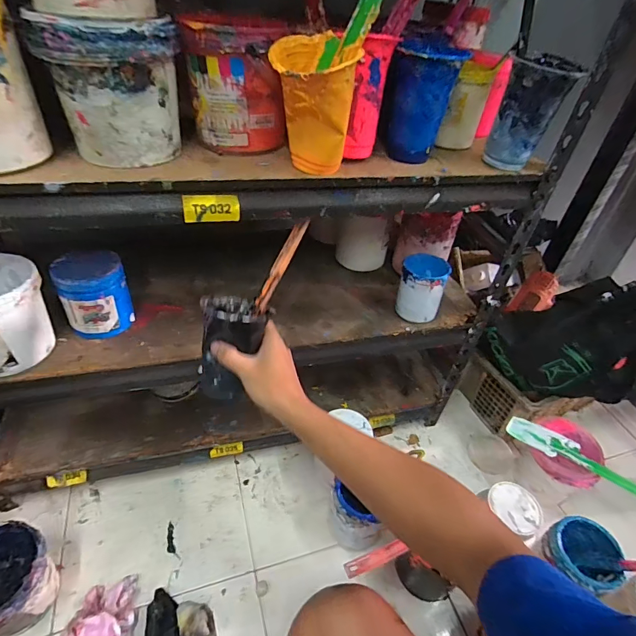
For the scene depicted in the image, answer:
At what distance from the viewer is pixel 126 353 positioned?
574 mm

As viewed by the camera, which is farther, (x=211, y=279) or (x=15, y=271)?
(x=211, y=279)

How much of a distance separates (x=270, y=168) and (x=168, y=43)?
0.478 ft

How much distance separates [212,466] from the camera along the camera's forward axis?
2.656 feet

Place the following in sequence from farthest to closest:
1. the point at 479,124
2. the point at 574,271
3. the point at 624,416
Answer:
the point at 574,271 > the point at 624,416 > the point at 479,124

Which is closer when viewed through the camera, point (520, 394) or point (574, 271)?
point (520, 394)

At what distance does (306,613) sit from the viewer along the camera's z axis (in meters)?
0.486

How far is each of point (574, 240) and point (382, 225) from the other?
2.222 ft

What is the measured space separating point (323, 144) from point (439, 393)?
2.010ft

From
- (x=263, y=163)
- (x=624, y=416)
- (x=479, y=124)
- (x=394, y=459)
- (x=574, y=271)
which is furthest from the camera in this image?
(x=574, y=271)

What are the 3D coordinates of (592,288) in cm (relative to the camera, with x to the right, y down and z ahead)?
(48.5, -5.2, 70.5)

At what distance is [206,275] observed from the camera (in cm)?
76.5

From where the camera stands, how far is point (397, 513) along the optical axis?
40.6 cm

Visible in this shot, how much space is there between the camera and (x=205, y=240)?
0.747 metres

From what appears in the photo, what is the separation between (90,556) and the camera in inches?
26.61

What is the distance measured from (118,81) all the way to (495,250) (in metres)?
0.588

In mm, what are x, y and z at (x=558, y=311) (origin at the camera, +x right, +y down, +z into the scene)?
(451, -12, 748)

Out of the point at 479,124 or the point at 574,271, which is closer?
the point at 479,124

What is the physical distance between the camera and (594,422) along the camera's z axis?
0.988m

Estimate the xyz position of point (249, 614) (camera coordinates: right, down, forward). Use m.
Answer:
(-0.107, 0.466, 0.627)

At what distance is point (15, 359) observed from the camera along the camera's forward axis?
526mm

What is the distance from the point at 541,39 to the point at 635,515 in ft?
3.212

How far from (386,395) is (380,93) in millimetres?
599
